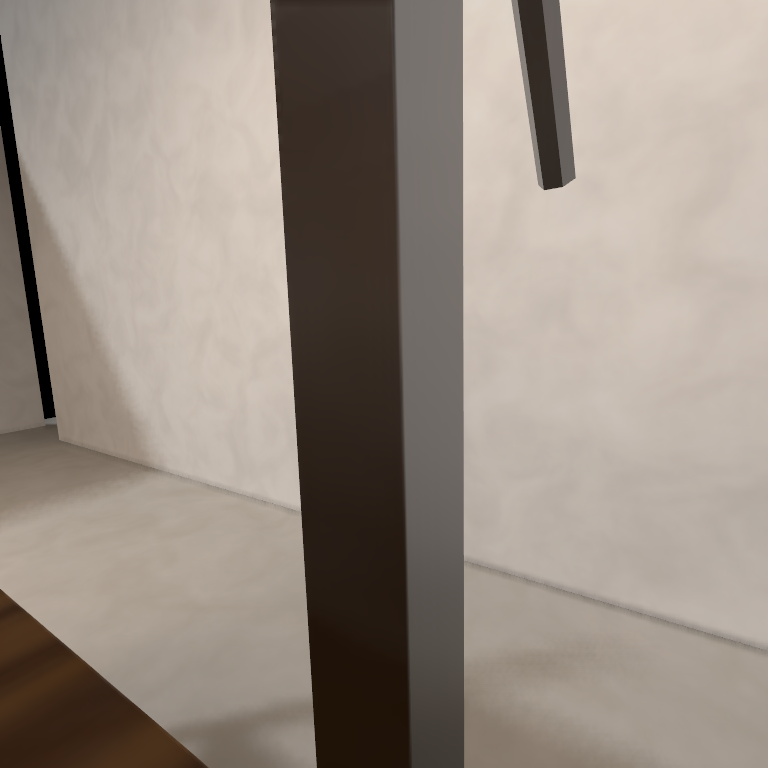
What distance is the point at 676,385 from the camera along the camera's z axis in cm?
163.2

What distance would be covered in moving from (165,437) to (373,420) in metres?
3.802

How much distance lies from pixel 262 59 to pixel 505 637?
3.080 m

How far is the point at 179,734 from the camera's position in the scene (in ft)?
4.404

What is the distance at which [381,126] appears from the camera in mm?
218

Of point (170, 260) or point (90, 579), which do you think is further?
point (170, 260)

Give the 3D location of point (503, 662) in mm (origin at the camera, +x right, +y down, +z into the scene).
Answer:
(421, 981, 1580)

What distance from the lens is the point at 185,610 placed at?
6.279 ft

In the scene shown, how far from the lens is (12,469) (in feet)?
12.621

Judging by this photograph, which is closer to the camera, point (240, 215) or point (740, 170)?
point (740, 170)

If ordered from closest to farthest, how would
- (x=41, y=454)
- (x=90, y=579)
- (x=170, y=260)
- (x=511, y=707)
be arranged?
(x=511, y=707) → (x=90, y=579) → (x=170, y=260) → (x=41, y=454)

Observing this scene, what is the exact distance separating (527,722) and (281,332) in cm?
217.0

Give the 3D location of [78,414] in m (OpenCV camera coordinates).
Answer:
(-3.010, 0.301, 4.421)

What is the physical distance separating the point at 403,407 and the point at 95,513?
337.5 centimetres

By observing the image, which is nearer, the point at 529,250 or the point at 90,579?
the point at 529,250

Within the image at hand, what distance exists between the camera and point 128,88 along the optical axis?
3.199 metres

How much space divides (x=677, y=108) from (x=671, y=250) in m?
0.465

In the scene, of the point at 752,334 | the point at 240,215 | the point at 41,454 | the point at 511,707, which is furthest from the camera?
the point at 41,454

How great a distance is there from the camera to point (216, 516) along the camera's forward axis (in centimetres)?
281.5

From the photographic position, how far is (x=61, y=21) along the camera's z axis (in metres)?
3.558

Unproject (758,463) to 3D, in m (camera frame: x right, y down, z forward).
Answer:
(1.280, 0.272, 1.534)

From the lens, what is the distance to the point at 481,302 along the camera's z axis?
1.991 m

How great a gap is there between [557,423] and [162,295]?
2.904 m
